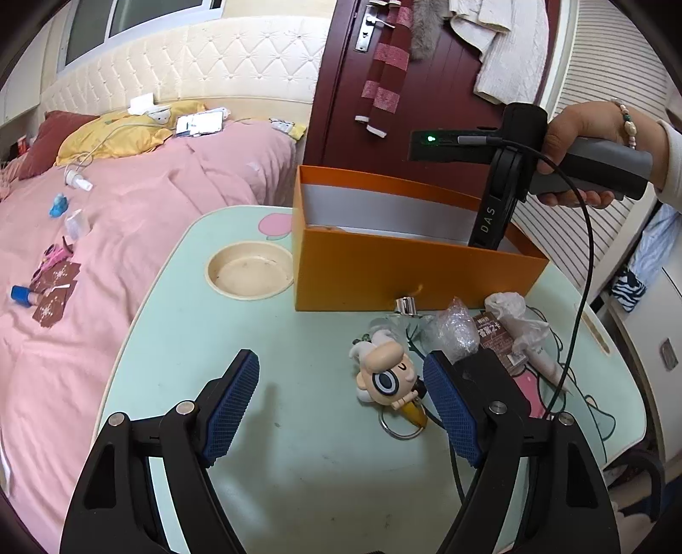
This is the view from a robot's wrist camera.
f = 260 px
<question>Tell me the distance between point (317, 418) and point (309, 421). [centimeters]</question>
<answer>Somewhere around 0.5cm.</answer>
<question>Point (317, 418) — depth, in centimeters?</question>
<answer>It's about 12.9cm away.</answer>
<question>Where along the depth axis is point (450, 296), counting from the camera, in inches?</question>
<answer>Somewhere near 7.7in.</answer>
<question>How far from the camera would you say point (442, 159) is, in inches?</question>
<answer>Its depth is about 7.4in.</answer>
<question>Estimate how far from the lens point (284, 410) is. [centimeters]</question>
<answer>12.8cm or so.</answer>
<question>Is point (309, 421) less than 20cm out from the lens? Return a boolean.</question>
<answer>true</answer>
